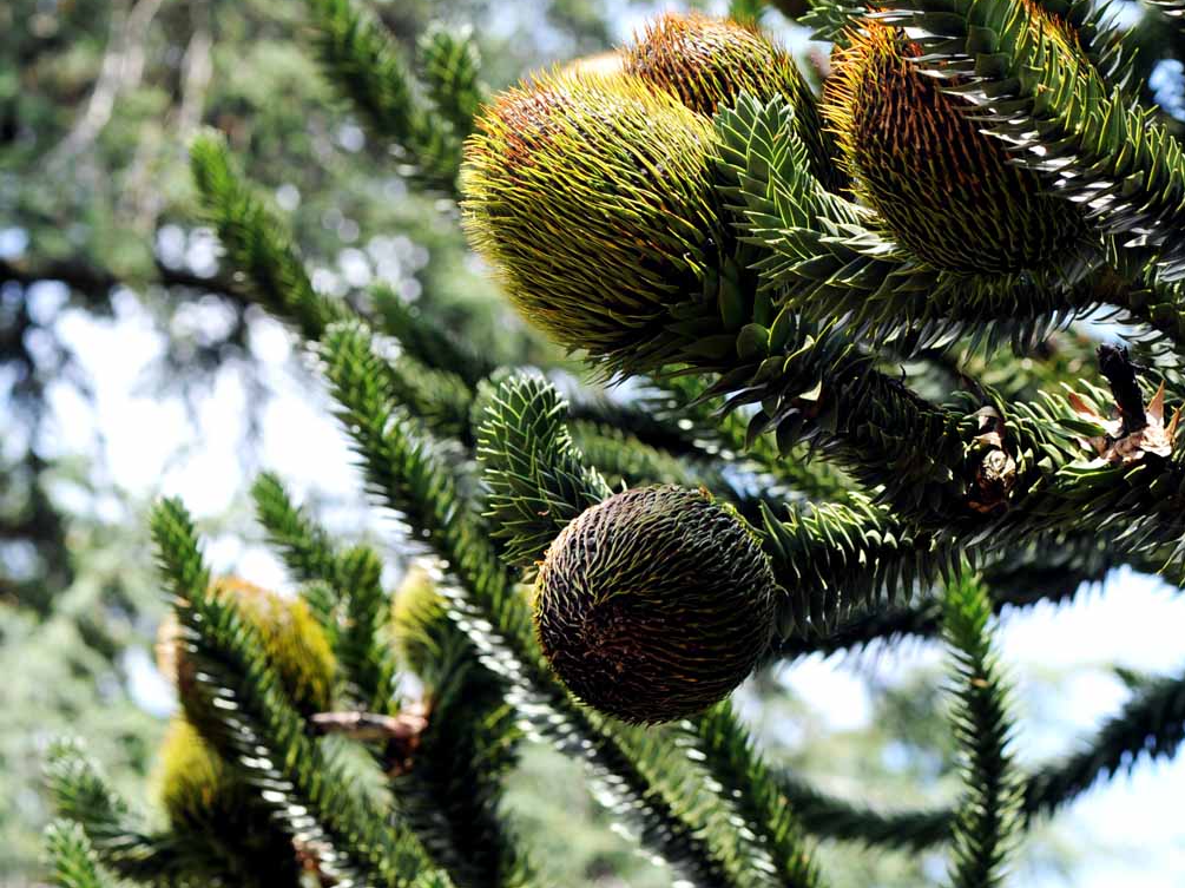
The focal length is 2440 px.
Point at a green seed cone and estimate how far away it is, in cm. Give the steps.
Pixel: (594, 204)
Opposite edges: (546, 74), (639, 340)
Size in pixels = √((639 - 546)² + (340 - 74)²) = 282 px
Physical size ≈ 14.0 cm
Depth = focal length · physical size / size in pixels = 2440 · 14.0 / 282 = 121.1 cm
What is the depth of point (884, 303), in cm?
123.0
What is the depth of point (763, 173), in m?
1.175
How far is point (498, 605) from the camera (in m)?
1.550
